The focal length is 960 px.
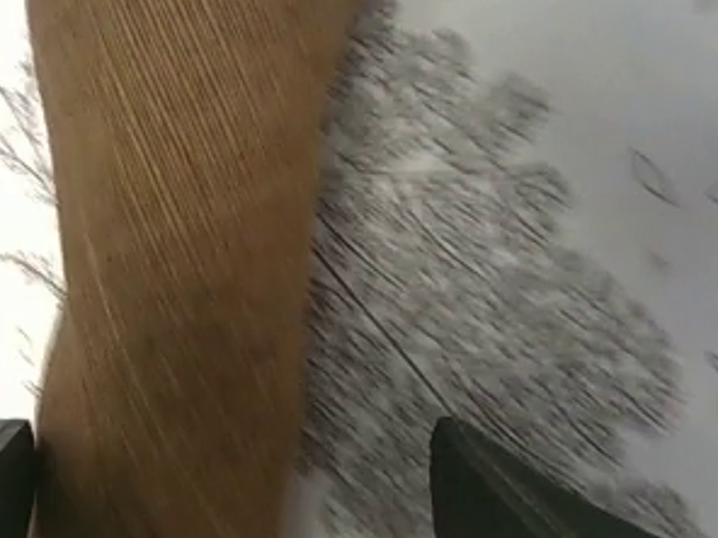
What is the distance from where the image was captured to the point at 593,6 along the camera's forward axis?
14.3 centimetres

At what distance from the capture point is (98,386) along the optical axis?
0.14 meters

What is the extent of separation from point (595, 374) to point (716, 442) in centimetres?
1.9

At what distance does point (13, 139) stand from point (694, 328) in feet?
0.43

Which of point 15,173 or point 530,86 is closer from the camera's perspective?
point 530,86

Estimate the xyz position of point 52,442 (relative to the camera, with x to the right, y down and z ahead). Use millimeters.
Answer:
(-48, 27, 143)

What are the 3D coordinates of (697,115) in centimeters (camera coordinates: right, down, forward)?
(4.6, -2.1, 13.9)

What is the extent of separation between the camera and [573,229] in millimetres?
147

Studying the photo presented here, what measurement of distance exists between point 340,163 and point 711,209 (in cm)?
5.7

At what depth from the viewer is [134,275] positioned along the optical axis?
0.14 m

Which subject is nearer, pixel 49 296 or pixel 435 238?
pixel 435 238

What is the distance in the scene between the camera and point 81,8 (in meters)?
0.14

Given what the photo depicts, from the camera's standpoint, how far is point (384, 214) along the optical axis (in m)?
0.16

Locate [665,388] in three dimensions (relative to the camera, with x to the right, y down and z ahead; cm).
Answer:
(4.4, 1.8, 14.4)

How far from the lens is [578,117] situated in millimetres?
146

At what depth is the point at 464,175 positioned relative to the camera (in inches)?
6.03

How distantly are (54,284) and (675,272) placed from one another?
11.7 centimetres

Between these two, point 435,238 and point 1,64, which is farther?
point 1,64

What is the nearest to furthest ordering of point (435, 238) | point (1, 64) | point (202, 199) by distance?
point (202, 199) → point (435, 238) → point (1, 64)

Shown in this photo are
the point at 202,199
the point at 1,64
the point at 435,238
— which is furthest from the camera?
the point at 1,64

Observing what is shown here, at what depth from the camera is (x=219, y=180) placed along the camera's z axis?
0.446 ft

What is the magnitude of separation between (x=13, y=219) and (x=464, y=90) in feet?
0.32

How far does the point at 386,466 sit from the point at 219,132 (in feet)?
0.21
